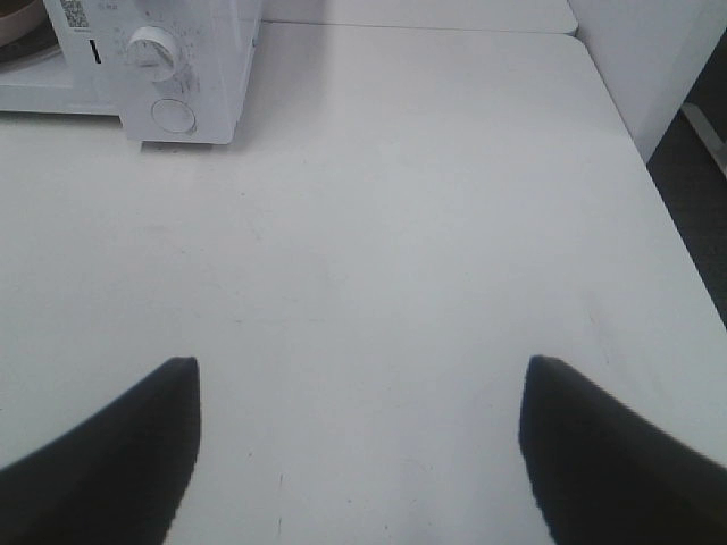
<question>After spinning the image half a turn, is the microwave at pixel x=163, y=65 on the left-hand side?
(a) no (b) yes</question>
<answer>a</answer>
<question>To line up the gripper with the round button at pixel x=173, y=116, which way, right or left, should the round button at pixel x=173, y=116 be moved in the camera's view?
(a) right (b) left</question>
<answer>a</answer>
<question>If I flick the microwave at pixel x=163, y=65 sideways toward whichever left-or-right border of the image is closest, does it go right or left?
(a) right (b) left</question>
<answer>b</answer>
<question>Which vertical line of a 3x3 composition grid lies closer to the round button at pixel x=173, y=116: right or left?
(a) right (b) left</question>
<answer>b</answer>
